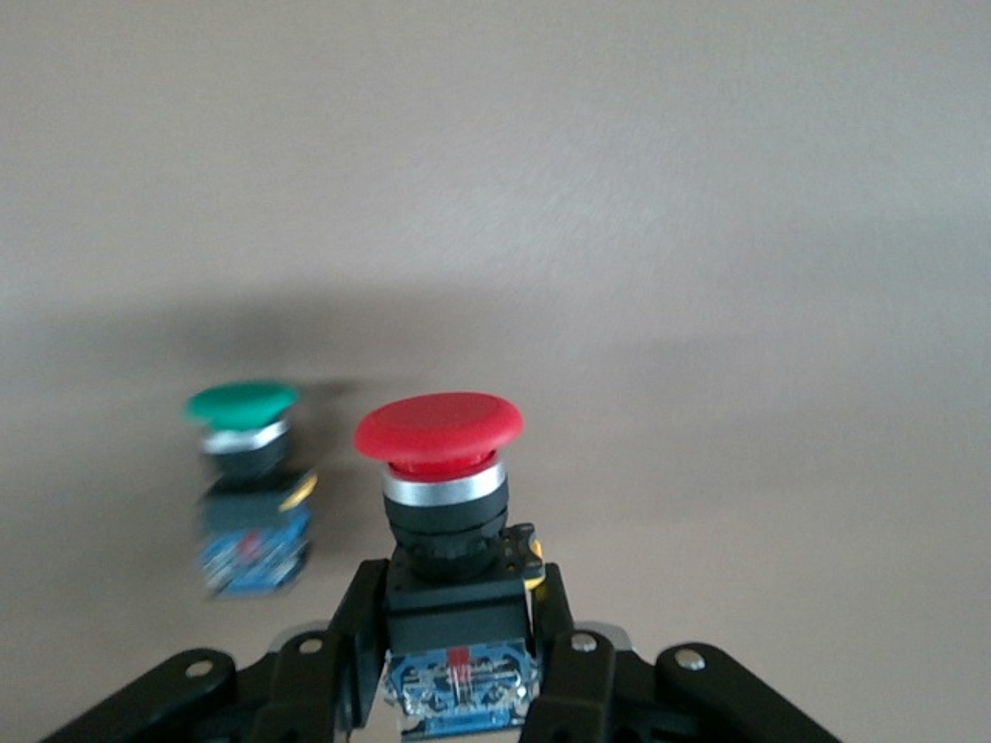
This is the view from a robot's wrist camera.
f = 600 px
1. depth of the green-capped button near (239, 406)
Report lengths in cm. Answer in JSON.
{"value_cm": 22.4}
2. How wide is the red button near (442, 437) from the gripper's point of view, in cm? Answer in JSON.
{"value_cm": 3.8}
